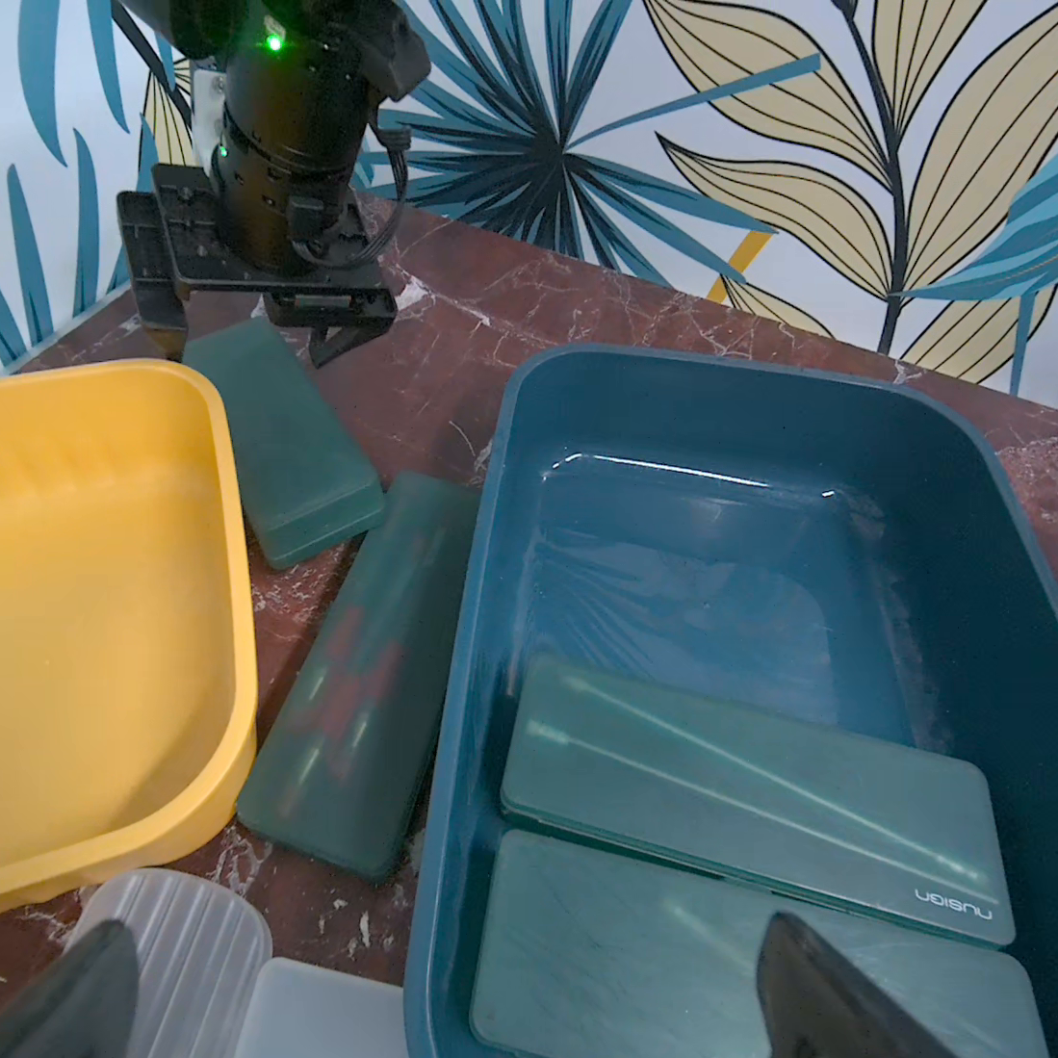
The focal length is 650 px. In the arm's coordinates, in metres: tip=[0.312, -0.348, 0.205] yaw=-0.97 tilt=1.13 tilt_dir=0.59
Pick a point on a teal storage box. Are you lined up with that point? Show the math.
Teal storage box: at (846, 820)
Where the gripper would land if it went straight down: (433, 1025)
Gap right in the image ≈ 0.170 m
Gap up in the image ≈ 0.069 m
Image right, in the arm's axes = (cos(yaw), sin(yaw)) = (cos(-0.97), sin(-0.97)) = (0.565, -0.825)
Image up, in the arm's axes = (-sin(yaw), cos(yaw)) = (0.825, 0.565)
Move = gap right × image right + gap up × image up = 0.170 × (0.565, -0.825) + 0.069 × (0.825, 0.565) = (0.153, -0.101) m
New position = tip + move = (0.312, -0.348) + (0.153, -0.101) = (0.465, -0.449) m
Distance to move = √(0.153² + (-0.101)²) = 0.183 m
Lined up (within 0.02 m)? 0.183 ≥ 0.02, so no
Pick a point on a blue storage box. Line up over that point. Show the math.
Blue storage box: at (757, 535)
Where the gripper would land if it went straight down: (433, 1025)
Gap right in the image ≈ 0.191 m
Gap up in the image ≈ 0.233 m
Image right, in the arm's axes = (cos(yaw), sin(yaw)) = (cos(-0.97), sin(-0.97)) = (0.565, -0.825)
Image up, in the arm's axes = (-sin(yaw), cos(yaw)) = (0.825, 0.565)
Move = gap right × image right + gap up × image up = 0.191 × (0.565, -0.825) + 0.233 × (0.825, 0.565) = (0.300, -0.026) m
New position = tip + move = (0.312, -0.348) + (0.300, -0.026) = (0.612, -0.374) m
Distance to move = √(0.300² + (-0.026)²) = 0.301 m
Lined up before the move (within 0.02 m)? 0.301 ≥ 0.02, so no
